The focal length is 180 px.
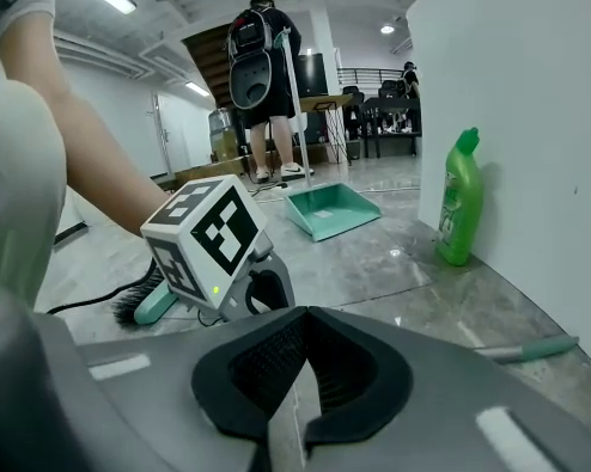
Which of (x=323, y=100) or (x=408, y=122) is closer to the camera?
(x=323, y=100)

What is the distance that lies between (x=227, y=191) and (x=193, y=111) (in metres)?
6.09

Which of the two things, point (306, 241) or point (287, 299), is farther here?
point (306, 241)

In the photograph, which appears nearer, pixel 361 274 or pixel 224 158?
pixel 361 274

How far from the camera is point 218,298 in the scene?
13.4 centimetres

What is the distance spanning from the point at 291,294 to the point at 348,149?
2752 mm

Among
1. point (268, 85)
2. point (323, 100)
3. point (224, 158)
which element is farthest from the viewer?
point (224, 158)

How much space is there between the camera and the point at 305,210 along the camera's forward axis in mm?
608

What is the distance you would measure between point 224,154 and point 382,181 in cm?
291.5

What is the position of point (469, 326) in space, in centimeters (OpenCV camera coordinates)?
(22.8, 12.7, 16.4)

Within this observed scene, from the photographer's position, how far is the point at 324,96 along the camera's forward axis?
1403 millimetres

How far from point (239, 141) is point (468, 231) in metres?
3.71

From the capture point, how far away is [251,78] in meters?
0.99

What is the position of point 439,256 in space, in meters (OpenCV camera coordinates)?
(0.290, 0.045, 0.299)

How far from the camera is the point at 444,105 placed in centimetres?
24.9

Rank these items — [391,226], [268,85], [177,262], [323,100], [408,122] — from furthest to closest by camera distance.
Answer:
[408,122]
[323,100]
[268,85]
[391,226]
[177,262]

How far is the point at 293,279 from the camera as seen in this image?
13.56 inches

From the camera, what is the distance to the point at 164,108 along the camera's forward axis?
3.12 meters

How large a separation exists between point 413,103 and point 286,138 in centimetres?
208.4

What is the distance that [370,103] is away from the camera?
6.172 feet

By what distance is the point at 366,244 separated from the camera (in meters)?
0.40

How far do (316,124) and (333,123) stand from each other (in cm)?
52.6

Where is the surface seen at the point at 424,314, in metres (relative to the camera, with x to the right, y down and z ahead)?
(0.180, 0.116, 0.209)
